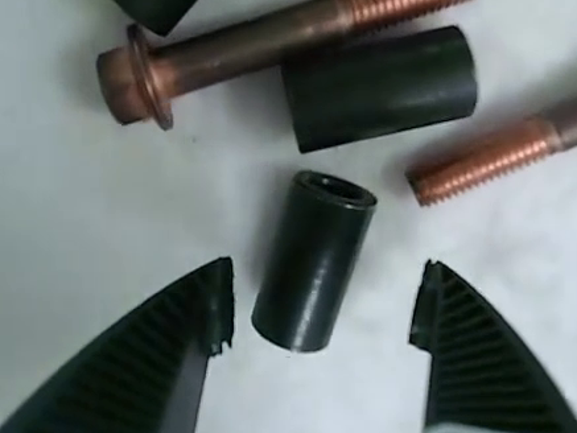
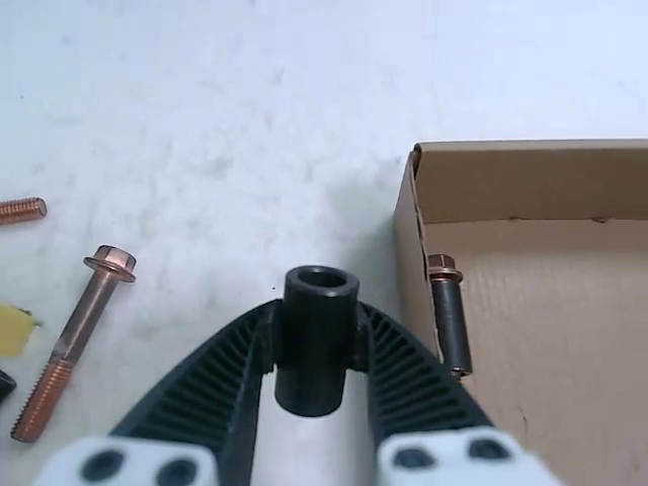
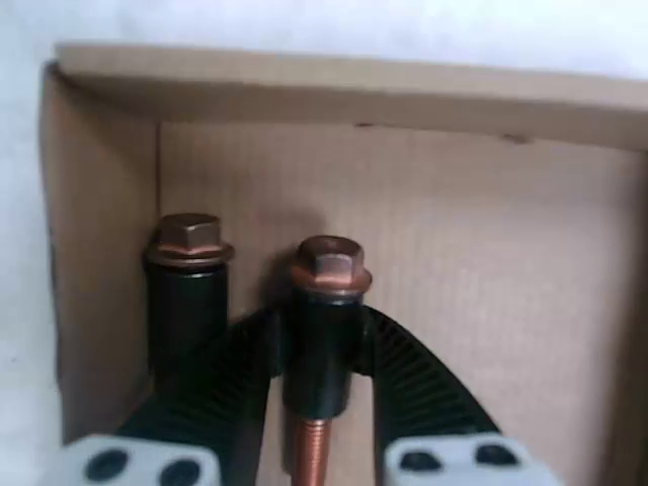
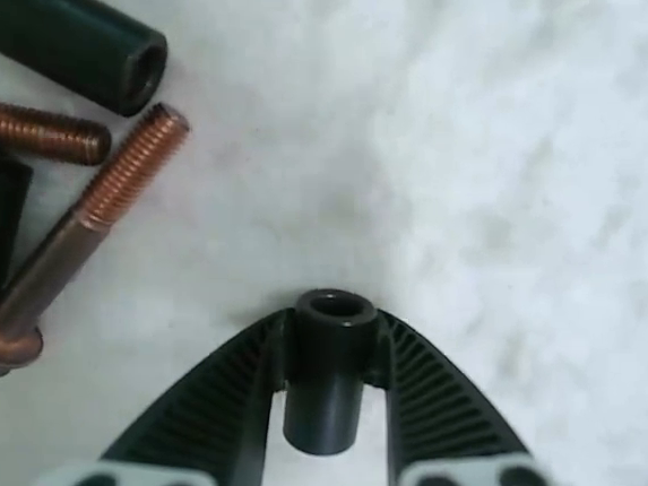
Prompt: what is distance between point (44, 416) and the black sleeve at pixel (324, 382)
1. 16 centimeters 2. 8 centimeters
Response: 2

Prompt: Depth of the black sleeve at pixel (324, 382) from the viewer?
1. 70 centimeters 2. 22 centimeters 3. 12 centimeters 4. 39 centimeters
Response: 3

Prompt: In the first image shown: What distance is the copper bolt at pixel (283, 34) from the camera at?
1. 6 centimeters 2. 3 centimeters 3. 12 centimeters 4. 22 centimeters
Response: 3

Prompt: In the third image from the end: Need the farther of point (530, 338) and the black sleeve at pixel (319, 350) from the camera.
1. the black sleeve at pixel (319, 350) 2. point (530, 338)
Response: 2

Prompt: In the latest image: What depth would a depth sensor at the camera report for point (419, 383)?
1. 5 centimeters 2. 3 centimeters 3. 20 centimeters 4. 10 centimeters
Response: 4

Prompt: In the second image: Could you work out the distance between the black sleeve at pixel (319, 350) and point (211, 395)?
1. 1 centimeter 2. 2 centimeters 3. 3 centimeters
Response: 3

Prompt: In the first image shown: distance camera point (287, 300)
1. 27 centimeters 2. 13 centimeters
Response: 2

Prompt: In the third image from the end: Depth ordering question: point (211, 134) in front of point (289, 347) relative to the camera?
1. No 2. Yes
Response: 1

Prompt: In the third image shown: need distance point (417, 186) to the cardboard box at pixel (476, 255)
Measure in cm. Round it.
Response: 3 centimeters.

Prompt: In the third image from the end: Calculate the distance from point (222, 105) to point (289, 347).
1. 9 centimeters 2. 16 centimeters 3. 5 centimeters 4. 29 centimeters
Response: 2

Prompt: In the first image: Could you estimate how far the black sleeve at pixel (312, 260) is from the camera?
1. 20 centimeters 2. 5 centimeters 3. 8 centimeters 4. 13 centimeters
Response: 4

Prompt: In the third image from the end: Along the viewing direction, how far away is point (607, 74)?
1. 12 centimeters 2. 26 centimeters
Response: 2

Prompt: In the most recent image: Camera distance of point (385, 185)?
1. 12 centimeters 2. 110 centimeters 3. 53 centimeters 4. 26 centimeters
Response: 1

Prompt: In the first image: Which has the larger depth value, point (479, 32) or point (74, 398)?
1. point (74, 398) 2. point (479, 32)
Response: 2

